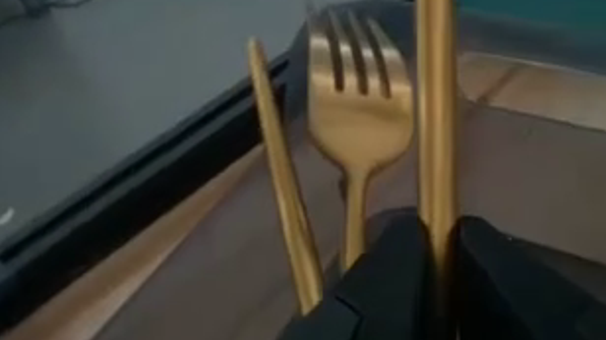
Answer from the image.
[request] What depth does the camera see pixel (528, 285) at?
[reply] ~75 mm
[request] How far is pixel (380, 122) from where the picture was taken?
[reply] ~143 mm
[request] How far does pixel (479, 111) lie from the point of view of this shot?
[reply] ~255 mm
[request] Which is further off, pixel (22, 67) or pixel (325, 181)?
[reply] pixel (22, 67)
